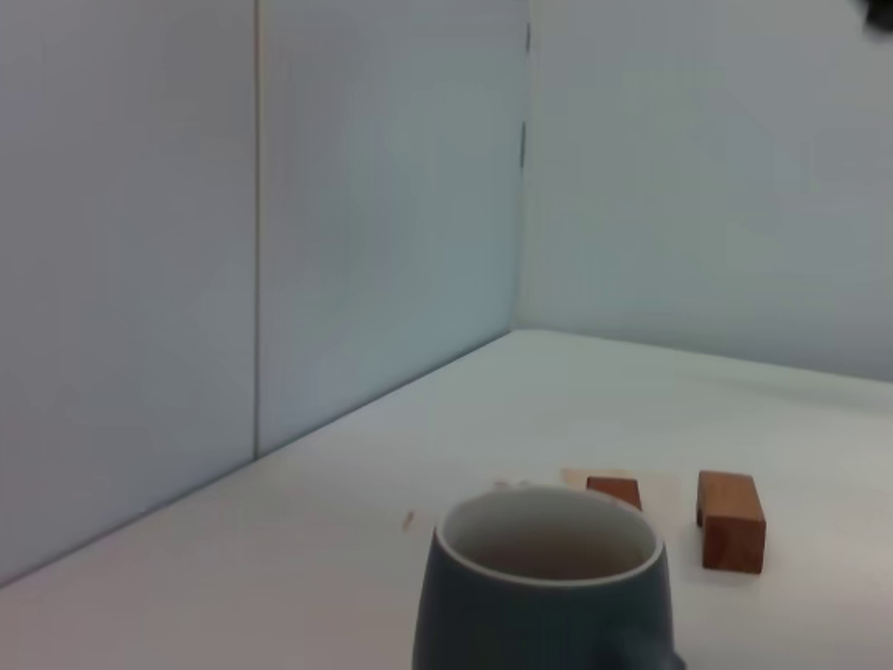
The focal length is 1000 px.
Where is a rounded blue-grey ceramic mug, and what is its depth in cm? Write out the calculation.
Location: (525, 603)
Opposite edges: (425, 578), (668, 578)
Apparent size = 668 − 425 = 243 px
True size ≈ 8.1 cm
Distance from the camera = focal length × true size / apparent size = 1000 × 8.1 / 243 = 33.3 cm
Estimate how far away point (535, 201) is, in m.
1.001
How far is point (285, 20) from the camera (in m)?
0.617
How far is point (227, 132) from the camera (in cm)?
57.8
